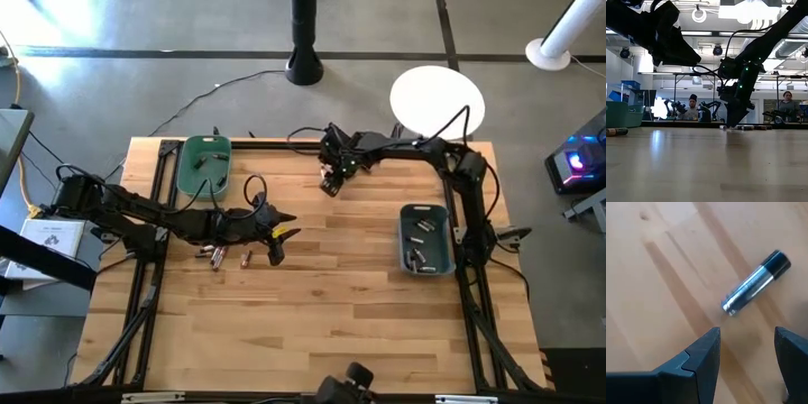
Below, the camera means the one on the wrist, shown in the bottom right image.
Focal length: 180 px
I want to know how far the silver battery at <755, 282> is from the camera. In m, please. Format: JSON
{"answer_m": 0.103}
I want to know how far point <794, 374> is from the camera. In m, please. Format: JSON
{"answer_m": 0.075}
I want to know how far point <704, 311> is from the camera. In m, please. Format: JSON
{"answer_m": 0.122}
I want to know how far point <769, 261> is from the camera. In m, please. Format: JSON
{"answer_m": 0.103}
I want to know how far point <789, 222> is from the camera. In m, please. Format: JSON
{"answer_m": 0.111}
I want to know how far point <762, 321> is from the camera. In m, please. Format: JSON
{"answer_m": 0.115}
